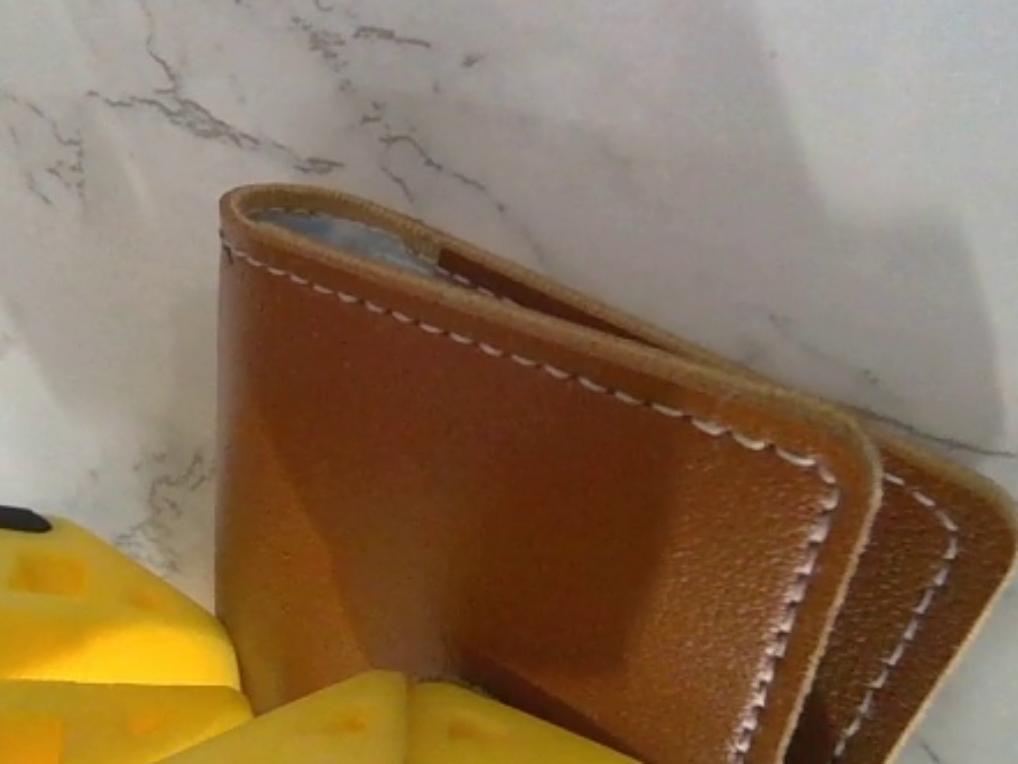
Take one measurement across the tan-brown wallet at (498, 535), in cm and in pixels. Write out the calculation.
True span ≈ 7.5 cm
Edge pixels: (219, 413), (914, 718)
Apparent span = √((914 − 219)² + (718 − 413)²) = 759 px
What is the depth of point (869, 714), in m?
0.08
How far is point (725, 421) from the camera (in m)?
0.07
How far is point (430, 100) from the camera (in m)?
0.10
